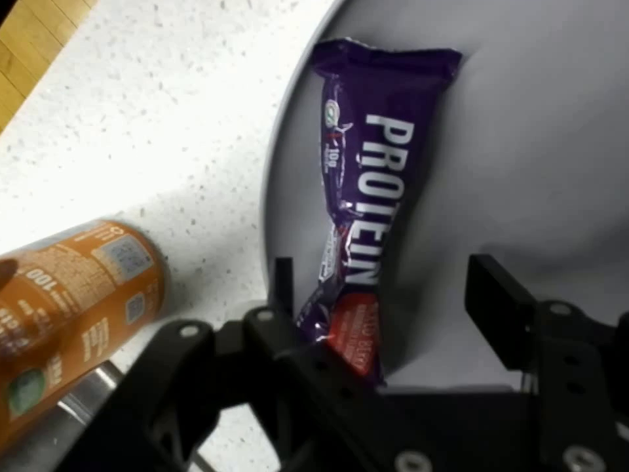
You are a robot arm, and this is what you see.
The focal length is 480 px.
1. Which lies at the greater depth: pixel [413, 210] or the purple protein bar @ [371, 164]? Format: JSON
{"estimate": "pixel [413, 210]"}
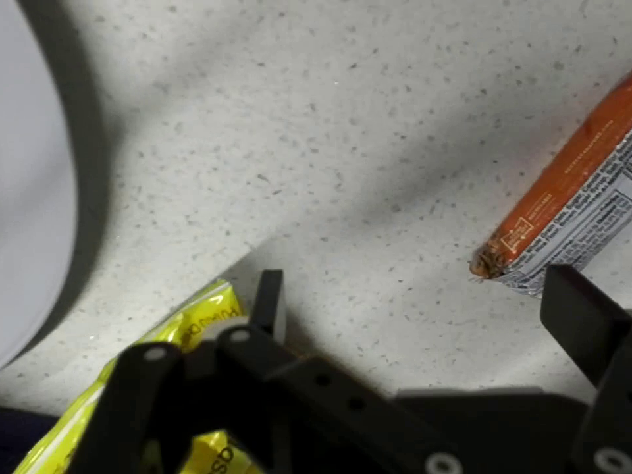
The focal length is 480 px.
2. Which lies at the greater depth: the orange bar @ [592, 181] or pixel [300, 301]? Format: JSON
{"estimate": "pixel [300, 301]"}
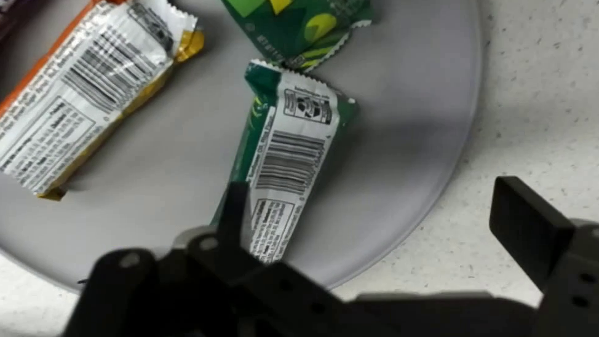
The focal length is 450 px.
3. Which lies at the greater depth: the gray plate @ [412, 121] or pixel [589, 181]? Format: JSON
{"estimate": "pixel [589, 181]"}
